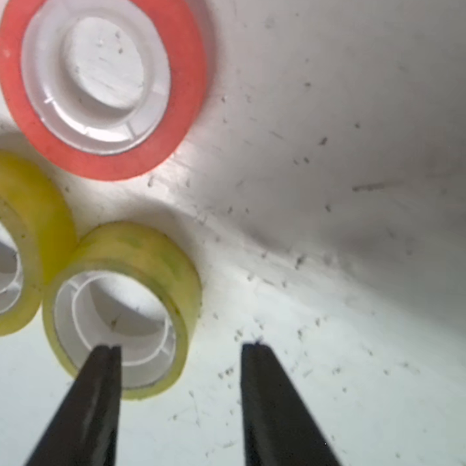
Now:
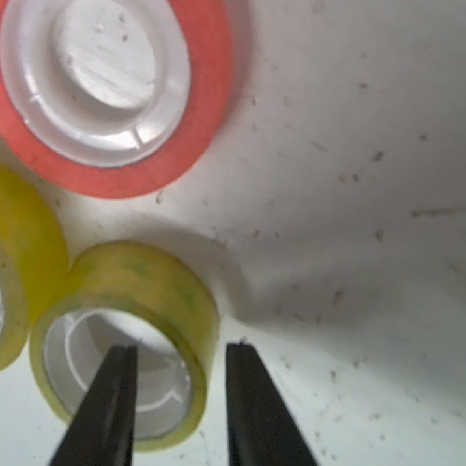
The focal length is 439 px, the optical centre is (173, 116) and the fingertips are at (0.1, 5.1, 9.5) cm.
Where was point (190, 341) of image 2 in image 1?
[173, 298]
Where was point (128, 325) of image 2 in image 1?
[123, 290]
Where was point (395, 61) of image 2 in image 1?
[331, 64]
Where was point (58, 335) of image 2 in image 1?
[66, 299]
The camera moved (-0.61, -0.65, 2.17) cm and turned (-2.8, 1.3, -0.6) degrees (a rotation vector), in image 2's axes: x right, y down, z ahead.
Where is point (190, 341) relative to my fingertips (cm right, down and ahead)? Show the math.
Match in image 1: (173, 298)
Lens distortion: small
With the camera's turn undone = (173, 298) rotated by (2.8, -1.3, 0.6) degrees = (161, 273)
Parallax in y = 273 - 341 = -68 px
Pixels from centre = 273 - 116 = 157 px
Depth = (focal length * move down - pixels from centre * move ahead) / parallax = (439 * (-0.65) - 157 * 2.17) / (-68) = (-285.35 - 340.69) / (-68) = -626.04 / (-68) = 9.2 cm
Right of the camera ~ 0.3 cm
Down from the camera ~ 4.4 cm
From the fingertips = (right, down, depth) - fingertips = (0.3, 4.4, 9.2) - (0.1, 5.1, 9.5) = (0.2, -0.7, -0.3) cm
Between the fingers? yes
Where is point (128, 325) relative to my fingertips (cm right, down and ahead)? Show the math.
Match in image 1: (123, 290)
Lens distortion: small
With the camera's turn undone = (123, 290) rotated by (2.8, -1.3, 0.6) degrees = (112, 266)
Parallax in y = 266 - 325 = -59 px
Pixels from centre = 266 - 116 = 150 px
Depth = (focal length * move down - pixels from centre * move ahead) / parallax = (439 * (-0.65) - 150 * 2.17) / (-59) = (-285.35 - 325.5) / (-59) = -610.85 / (-59) = 10.4 cm
Right of the camera ~ -1.1 cm
Down from the camera ~ 4.6 cm
From the fingertips = (right, down, depth) - fingertips = (-1.1, 4.6, 10.4) - (0.1, 5.1, 9.5) = (-1.2, -0.5, 0.9) cm
Between the fingers? maybe
